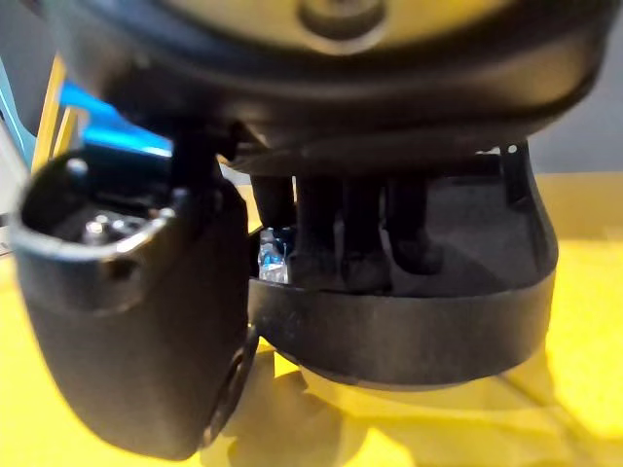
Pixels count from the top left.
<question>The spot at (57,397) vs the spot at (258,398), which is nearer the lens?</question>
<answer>the spot at (258,398)</answer>
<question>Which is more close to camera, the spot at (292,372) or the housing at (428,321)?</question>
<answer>the housing at (428,321)</answer>
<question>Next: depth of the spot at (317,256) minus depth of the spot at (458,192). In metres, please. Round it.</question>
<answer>about -0.05 metres</answer>
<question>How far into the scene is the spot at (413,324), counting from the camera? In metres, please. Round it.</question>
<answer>about 0.08 metres</answer>
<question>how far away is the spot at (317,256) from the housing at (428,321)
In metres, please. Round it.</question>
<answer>about 0.04 metres</answer>
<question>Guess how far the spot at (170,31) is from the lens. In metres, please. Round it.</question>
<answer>about 0.04 metres</answer>
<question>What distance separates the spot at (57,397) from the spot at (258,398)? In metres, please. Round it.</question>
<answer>about 0.10 metres</answer>
